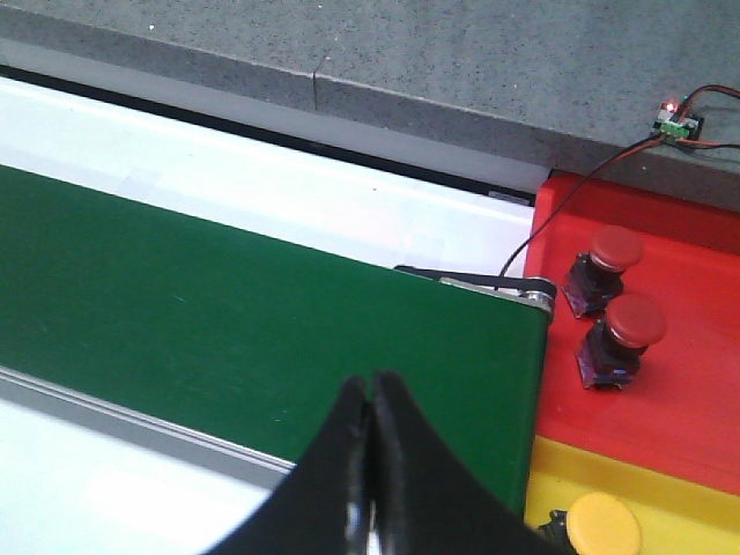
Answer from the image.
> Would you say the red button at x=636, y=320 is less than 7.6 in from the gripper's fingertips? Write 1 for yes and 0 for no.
0
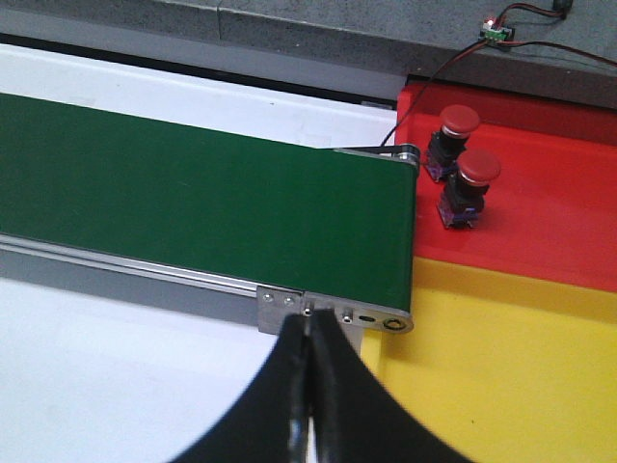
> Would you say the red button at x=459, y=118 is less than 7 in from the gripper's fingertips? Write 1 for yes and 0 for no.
0
